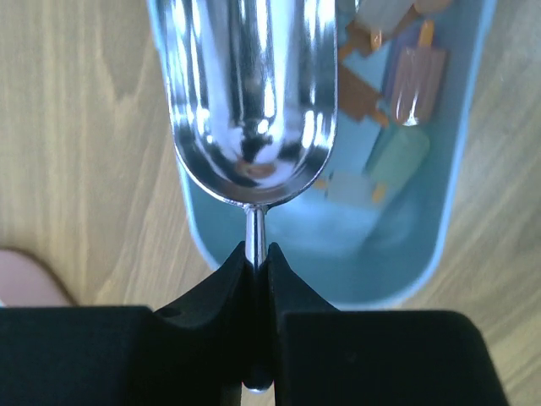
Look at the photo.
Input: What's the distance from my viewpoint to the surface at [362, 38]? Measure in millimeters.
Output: 129 millimeters or so.
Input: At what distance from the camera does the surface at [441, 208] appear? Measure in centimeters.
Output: Approximately 12.4 centimeters.
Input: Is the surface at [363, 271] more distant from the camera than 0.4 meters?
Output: no
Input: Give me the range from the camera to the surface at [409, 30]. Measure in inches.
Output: Close to 4.9 inches.
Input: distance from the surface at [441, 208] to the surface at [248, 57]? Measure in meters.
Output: Close to 0.089 meters.
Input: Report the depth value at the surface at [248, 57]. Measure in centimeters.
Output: Depth: 11.0 centimeters.
